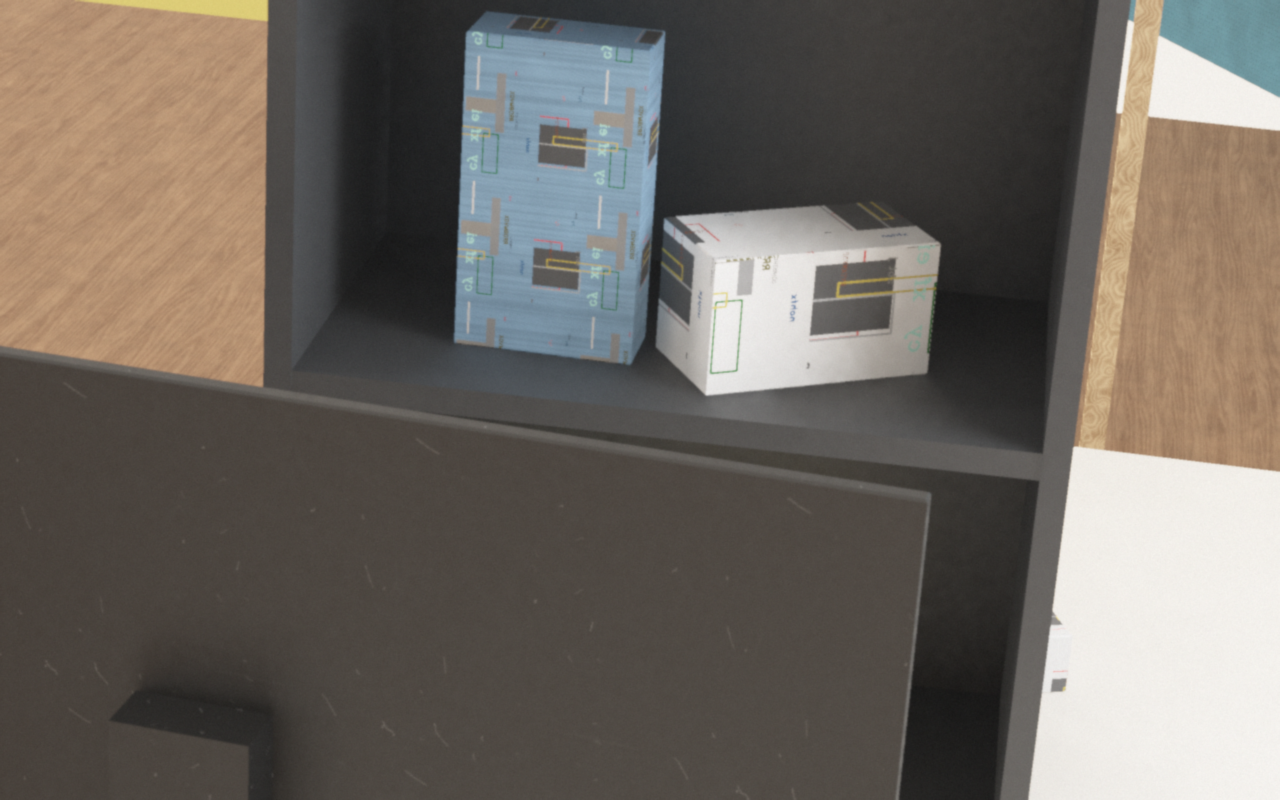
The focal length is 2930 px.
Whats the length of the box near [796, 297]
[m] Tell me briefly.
0.14 m, roughly.
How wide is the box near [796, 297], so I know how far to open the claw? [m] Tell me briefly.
roughly 0.09 m
